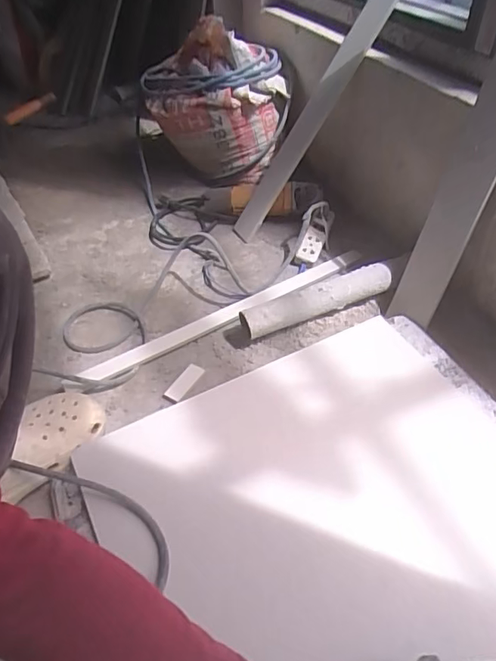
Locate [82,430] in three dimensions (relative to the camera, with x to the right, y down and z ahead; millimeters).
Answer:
(-223, 135, 665)

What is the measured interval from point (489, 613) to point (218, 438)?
36.2 centimetres

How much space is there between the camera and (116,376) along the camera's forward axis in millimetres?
754

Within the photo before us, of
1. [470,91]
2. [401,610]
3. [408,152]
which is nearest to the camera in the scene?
[401,610]

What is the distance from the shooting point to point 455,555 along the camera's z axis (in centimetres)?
54.9

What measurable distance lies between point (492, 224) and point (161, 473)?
1.928 feet

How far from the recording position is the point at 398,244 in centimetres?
93.1

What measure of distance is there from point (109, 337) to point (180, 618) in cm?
53.2

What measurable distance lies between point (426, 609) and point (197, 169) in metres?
0.965

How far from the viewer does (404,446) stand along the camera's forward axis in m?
0.647

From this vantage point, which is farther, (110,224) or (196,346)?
(110,224)

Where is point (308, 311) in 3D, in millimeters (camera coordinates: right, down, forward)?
(97, -30, 794)

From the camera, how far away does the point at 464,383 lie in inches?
28.29

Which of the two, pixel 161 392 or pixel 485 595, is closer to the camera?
pixel 485 595

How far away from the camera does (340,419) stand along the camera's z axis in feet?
2.249

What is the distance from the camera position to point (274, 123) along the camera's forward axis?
3.304 ft

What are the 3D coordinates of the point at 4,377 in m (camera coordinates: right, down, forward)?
(-0.205, 0.040, 0.415)

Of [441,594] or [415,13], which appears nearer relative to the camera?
[441,594]

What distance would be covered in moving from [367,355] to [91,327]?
0.459m

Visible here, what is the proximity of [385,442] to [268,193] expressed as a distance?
549 mm

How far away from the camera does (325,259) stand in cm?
94.2

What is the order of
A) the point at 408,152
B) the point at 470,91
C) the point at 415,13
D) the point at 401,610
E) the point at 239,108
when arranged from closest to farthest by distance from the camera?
the point at 401,610 → the point at 470,91 → the point at 415,13 → the point at 408,152 → the point at 239,108

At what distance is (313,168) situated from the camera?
0.946 meters
